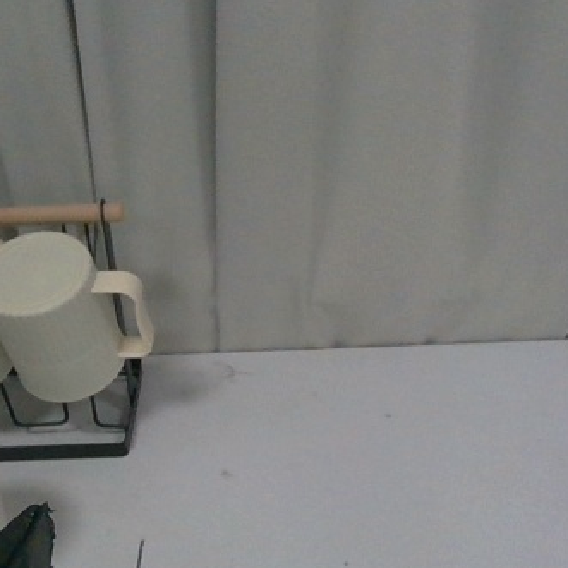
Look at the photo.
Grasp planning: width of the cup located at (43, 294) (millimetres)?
95 mm
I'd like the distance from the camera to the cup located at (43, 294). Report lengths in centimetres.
42.1 cm
